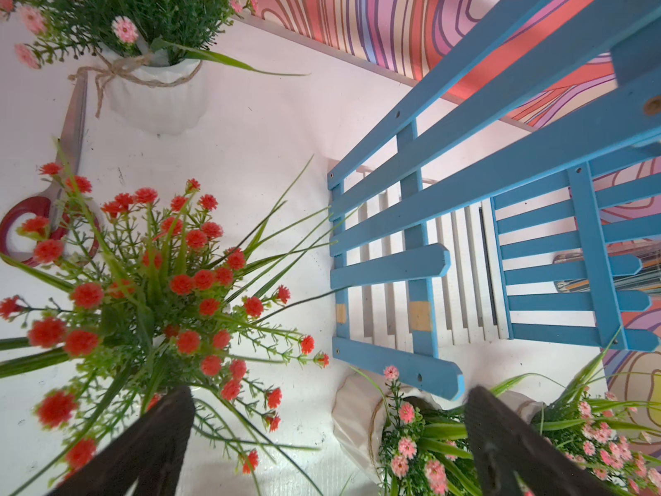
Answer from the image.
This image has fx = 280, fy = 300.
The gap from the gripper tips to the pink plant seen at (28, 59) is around 21.4 cm.
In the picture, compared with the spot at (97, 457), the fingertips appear higher.
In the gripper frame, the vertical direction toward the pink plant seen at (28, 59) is up.
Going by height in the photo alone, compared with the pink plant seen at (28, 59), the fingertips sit lower.
